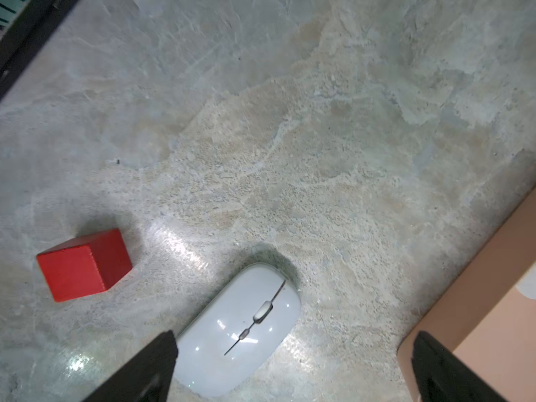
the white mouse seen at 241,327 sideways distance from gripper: left: 34 millimetres
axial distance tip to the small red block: 46 millimetres
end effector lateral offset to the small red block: left: 120 millimetres
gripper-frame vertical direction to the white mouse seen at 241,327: down
